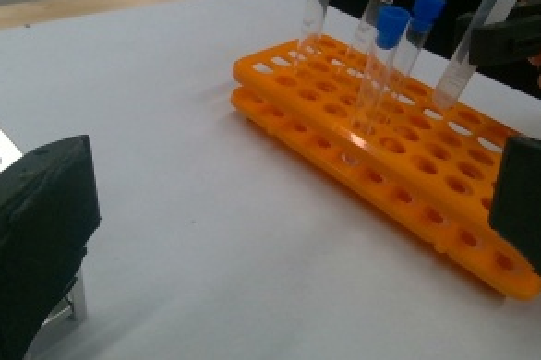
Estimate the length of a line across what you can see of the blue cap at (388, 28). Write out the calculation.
True span ≈ 2.2 cm
Edges: (383, 46), (396, 8)
Span in pixels = sqrt((396 - 383)^2 + (46 - 8)^2) = 40 px
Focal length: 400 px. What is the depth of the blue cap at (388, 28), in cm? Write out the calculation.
Depth = focal length * true span / span in pixels = 400 * 2.2 / 40 = 22.0 cm
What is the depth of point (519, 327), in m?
0.223
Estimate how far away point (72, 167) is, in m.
0.078
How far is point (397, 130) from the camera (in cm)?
27.8
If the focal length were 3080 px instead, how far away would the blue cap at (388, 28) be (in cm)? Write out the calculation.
Depth = focal length * true span / span in pixels = 3080 * 2.2 / 40 = 169.4 cm
